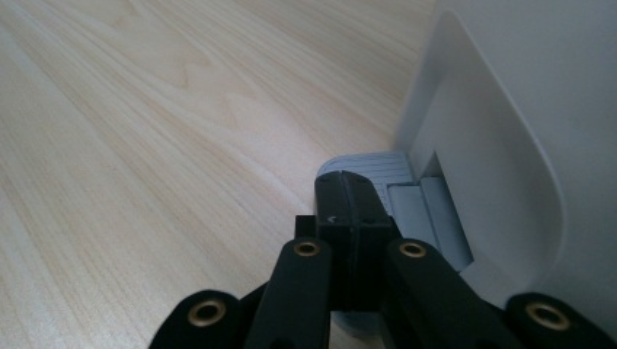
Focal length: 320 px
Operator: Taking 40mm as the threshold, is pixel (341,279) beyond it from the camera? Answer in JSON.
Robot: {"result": true}
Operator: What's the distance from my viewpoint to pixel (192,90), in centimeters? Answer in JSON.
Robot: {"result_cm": 17}
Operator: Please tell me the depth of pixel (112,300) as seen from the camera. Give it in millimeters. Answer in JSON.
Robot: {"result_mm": 102}
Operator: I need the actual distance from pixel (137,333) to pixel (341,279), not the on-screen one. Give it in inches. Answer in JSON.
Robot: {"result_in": 3}
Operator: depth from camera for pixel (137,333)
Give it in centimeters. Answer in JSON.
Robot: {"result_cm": 10}
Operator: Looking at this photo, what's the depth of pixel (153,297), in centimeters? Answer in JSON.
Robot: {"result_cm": 10}
